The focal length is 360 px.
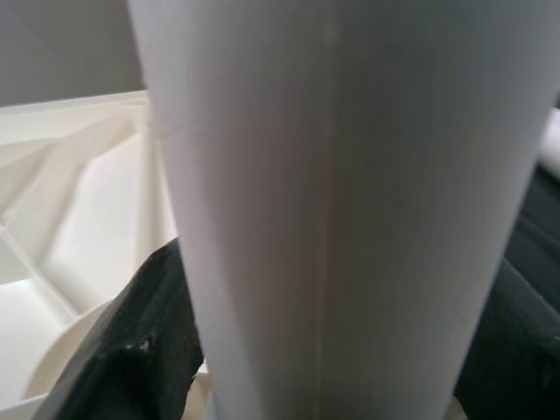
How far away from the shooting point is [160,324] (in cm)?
6.0

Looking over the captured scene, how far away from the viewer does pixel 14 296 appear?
20.7cm

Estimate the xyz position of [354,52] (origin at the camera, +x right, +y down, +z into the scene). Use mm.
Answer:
(9, -19, 45)

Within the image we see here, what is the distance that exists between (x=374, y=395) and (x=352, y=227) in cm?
2.9

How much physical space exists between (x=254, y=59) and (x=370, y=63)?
0.01 meters

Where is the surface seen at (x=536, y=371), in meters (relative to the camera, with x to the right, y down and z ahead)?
(0.041, 0.027, 0.057)

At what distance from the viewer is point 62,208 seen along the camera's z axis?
0.29m

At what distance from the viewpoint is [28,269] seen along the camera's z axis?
0.23m

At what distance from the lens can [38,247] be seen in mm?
242

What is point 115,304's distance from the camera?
0.06 metres

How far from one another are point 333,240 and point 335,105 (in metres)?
0.02

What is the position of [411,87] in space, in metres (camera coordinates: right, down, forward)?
(0.017, -0.015, 0.045)

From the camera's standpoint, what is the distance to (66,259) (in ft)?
0.78

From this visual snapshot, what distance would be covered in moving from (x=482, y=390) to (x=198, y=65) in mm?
72

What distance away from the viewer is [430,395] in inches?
2.43

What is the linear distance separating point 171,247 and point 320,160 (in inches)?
1.54

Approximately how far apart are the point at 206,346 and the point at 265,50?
53 millimetres

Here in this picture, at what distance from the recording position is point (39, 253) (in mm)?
241
